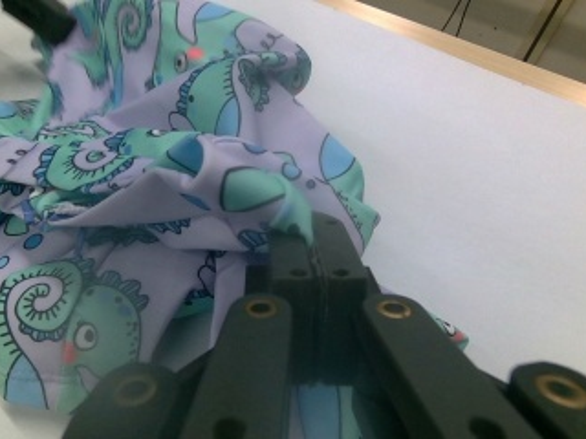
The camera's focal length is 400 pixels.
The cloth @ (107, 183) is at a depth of 12.0 centimetres.
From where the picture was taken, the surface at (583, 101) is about 38.7 centimetres away.
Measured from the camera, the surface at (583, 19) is 118.4 centimetres away.
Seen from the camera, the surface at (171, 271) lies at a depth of 12.8 centimetres.
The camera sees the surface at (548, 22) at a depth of 122.9 centimetres.
